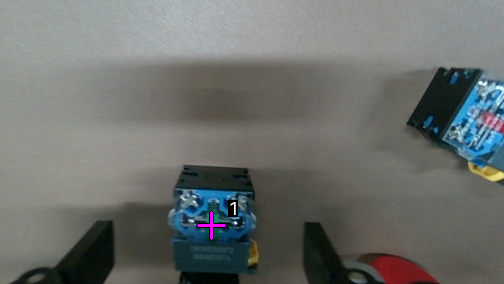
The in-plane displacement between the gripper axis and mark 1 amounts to 2 mm to the right and 12 mm up.
